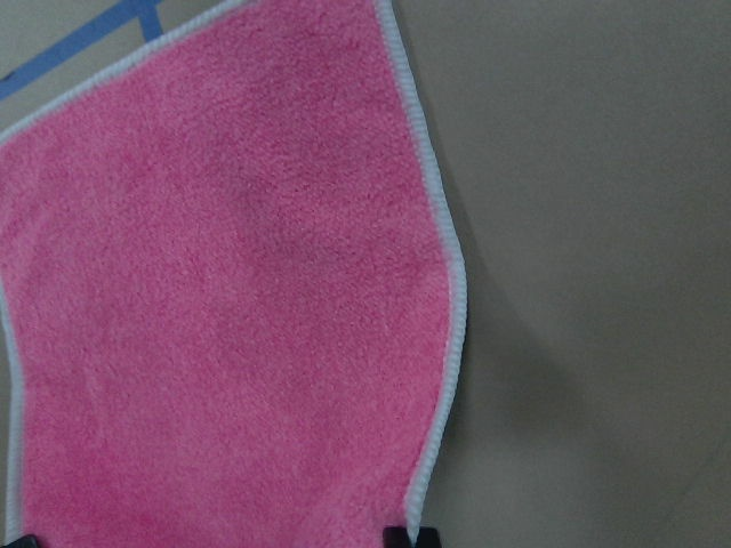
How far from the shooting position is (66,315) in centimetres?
26.8

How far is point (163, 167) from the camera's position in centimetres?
23.6

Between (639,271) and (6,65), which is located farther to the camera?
(6,65)

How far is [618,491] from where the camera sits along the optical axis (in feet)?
0.598

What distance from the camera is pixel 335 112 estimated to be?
0.203m

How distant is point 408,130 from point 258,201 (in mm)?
68

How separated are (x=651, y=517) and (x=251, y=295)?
170mm

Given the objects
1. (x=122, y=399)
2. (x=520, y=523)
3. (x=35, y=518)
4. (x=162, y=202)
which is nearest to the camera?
(x=520, y=523)

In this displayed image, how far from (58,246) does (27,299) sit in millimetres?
39

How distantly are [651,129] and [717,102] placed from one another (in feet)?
0.063

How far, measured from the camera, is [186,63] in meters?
0.225

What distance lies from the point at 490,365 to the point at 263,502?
120mm

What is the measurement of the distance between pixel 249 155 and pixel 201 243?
45 millimetres

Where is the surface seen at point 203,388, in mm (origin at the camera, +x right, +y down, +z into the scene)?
(-73, 53, 239)

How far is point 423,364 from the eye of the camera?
19.9 cm

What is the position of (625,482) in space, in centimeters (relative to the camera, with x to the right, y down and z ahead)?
(9.0, 7.3, 18.1)

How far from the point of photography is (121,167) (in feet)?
0.800

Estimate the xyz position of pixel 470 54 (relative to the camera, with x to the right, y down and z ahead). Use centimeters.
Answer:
(3.7, -7.7, 18.6)

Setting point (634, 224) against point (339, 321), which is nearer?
point (634, 224)

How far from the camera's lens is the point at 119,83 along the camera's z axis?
0.240 m

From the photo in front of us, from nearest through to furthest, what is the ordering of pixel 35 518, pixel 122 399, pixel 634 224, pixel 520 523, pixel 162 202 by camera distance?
pixel 634 224, pixel 520 523, pixel 162 202, pixel 122 399, pixel 35 518

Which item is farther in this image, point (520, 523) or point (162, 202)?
point (162, 202)

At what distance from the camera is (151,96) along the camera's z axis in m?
0.234
